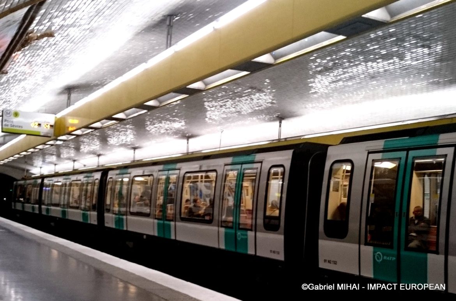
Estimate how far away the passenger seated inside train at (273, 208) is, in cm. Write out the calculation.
Edges: (273, 199), (273, 216)
Actual size: about 30.7 cm
Size in pixels = 216 - 199 = 17 px
Focal length: about 460 px
Distance from the camera = focal length * actual size / size in pixels = 460 * 30.7 / 17 = 830.7 cm
